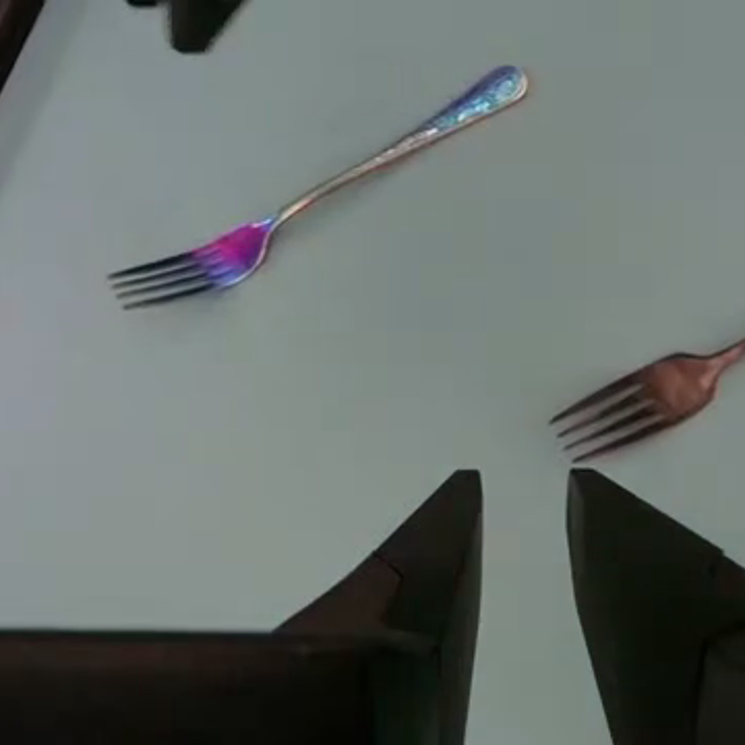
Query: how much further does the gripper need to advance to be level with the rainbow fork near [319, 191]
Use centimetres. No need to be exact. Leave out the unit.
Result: 22
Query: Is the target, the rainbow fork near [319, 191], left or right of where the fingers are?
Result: left
